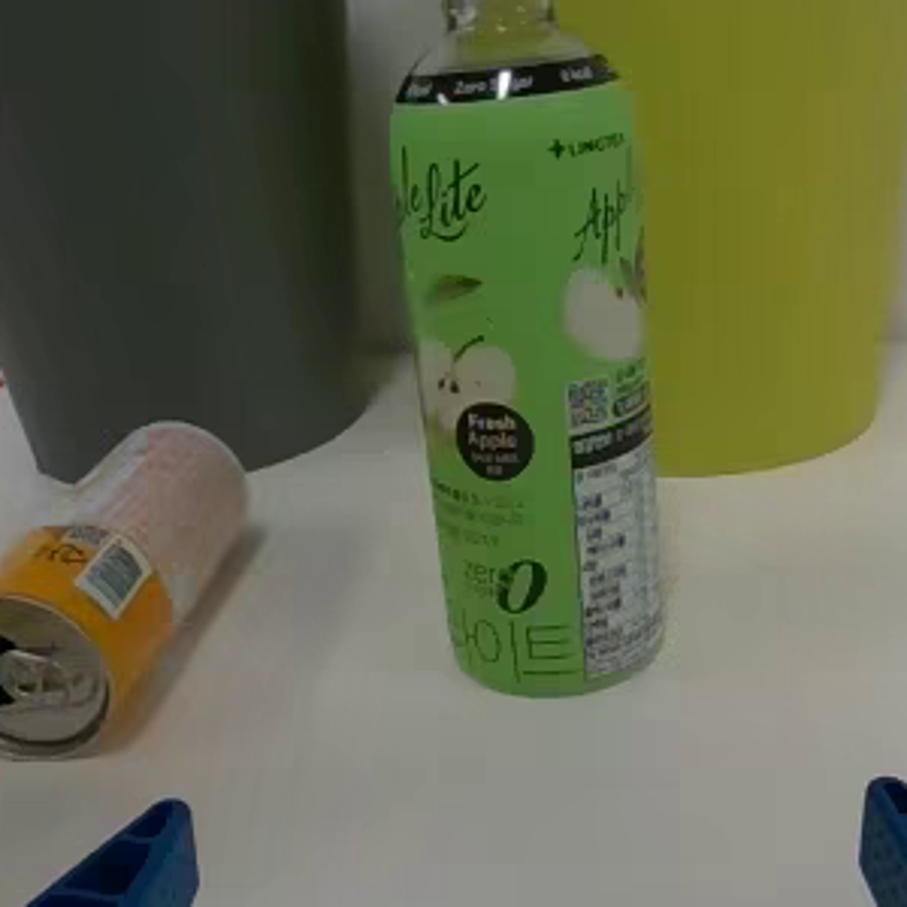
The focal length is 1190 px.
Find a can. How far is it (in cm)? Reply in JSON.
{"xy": [52, 636], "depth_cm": 31.5}
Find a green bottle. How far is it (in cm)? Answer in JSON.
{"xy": [518, 185], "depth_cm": 27.5}
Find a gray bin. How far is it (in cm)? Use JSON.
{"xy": [134, 158], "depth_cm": 44.3}
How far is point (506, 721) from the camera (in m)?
0.329
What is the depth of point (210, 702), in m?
0.349
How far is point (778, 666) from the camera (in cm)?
34.2
